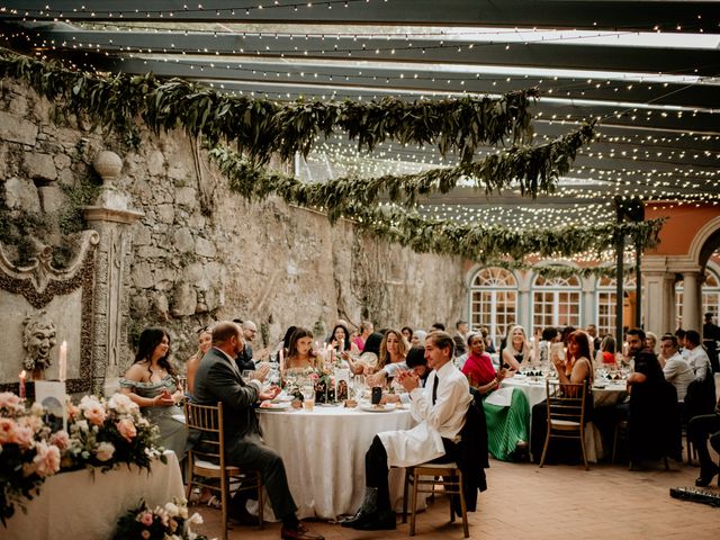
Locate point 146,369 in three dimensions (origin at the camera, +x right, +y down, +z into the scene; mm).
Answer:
(-1479, 691, 4977)

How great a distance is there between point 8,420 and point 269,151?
3339 millimetres

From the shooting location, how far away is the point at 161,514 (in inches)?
119

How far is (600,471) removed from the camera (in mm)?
6934

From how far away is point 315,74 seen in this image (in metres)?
7.42

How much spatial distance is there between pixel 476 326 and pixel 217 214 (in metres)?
15.3

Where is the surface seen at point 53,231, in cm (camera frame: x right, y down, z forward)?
(-284, -36, 664)

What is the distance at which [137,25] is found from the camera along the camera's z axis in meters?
7.85

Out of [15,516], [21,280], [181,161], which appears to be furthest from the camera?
[181,161]

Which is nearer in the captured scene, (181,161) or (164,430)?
(164,430)

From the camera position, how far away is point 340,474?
489cm

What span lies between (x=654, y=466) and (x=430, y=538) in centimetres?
356

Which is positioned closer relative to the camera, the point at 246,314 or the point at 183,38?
the point at 183,38

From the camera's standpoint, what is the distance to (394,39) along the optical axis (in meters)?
6.29

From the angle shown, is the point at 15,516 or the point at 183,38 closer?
the point at 15,516

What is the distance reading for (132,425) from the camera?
9.71ft

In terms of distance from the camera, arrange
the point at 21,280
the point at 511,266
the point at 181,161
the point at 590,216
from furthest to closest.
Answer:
the point at 511,266 → the point at 590,216 → the point at 181,161 → the point at 21,280

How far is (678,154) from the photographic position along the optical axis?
10297 mm

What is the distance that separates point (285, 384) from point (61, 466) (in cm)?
326

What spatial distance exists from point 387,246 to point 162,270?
826cm

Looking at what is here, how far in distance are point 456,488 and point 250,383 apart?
1693 mm

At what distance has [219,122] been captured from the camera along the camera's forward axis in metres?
5.22

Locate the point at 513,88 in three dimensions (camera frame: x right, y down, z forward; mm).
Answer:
(1561, -1847, 7293)
